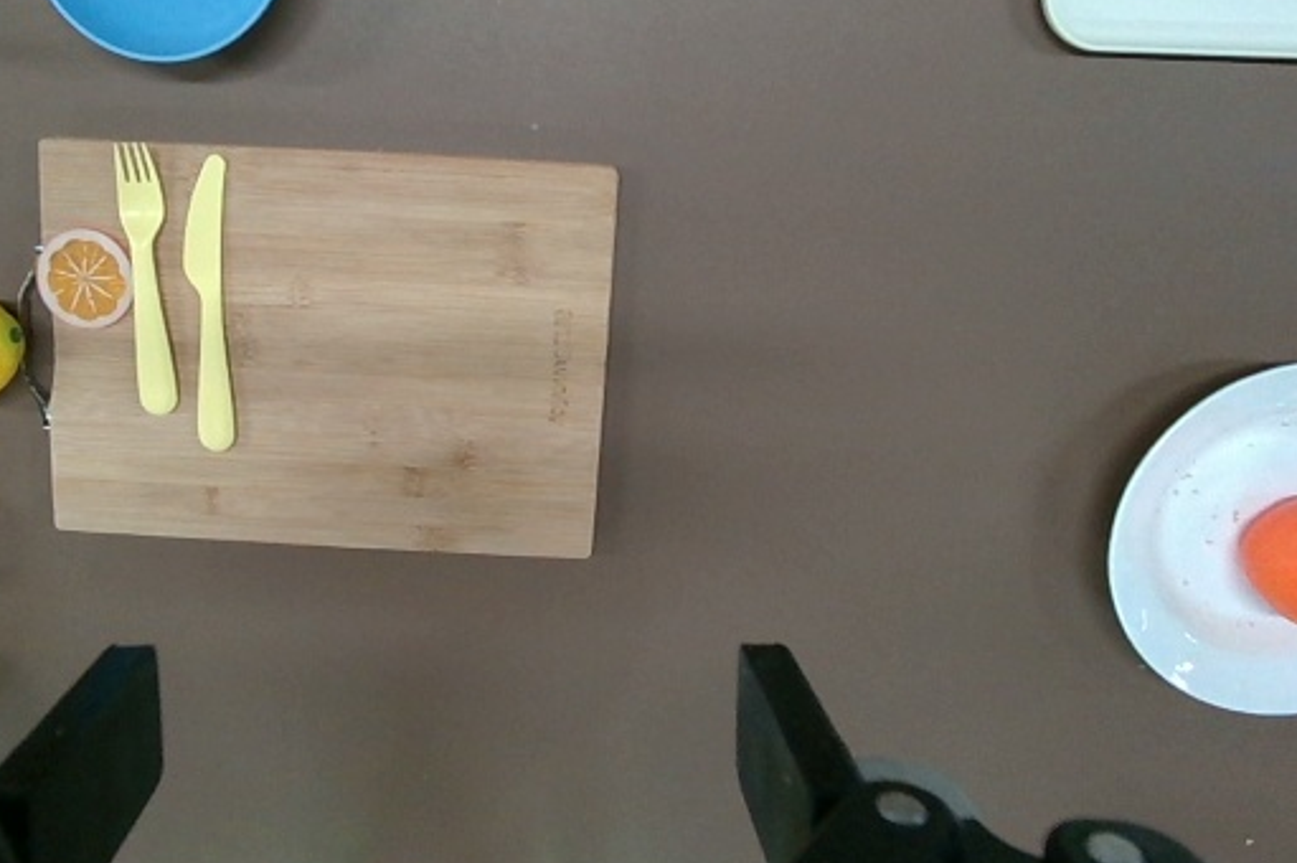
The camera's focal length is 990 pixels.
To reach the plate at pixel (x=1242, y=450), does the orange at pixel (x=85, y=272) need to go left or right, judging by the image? right
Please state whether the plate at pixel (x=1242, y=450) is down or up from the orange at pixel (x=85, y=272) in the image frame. down
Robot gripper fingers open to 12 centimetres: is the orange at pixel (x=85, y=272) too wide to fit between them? no
